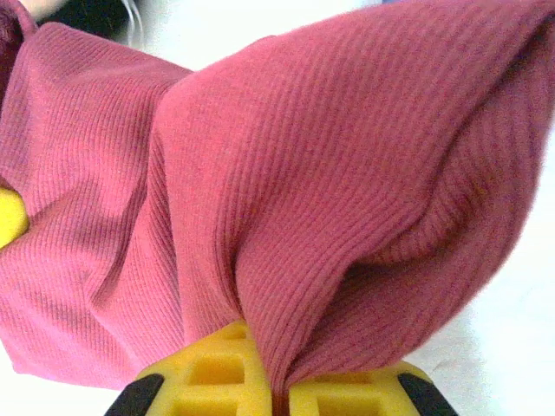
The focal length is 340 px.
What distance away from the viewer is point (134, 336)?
0.12 metres

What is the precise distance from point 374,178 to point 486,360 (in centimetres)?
16.1

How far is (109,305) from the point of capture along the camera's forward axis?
0.12m

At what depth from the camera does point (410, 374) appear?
0.204 feet

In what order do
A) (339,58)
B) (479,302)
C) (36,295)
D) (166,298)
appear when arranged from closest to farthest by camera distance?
1. (339,58)
2. (166,298)
3. (36,295)
4. (479,302)

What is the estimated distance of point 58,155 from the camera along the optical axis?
116mm

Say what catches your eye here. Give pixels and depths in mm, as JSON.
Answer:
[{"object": "red cloth", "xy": [303, 173], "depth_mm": 62}]

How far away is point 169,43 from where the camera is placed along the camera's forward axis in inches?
10.24

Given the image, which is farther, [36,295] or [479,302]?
[479,302]

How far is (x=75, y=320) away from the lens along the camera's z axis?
131mm

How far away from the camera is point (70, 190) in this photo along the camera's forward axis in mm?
119

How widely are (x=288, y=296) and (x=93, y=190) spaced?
0.297 feet

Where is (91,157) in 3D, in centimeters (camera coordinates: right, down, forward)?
(-6.1, -1.7, 11.4)

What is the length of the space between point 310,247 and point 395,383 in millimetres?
28

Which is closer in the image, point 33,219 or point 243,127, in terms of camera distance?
point 243,127

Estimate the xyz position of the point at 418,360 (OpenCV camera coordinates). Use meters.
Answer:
(0.076, 0.079, 0.177)

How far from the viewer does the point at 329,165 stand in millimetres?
61

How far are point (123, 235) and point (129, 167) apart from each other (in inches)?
0.97
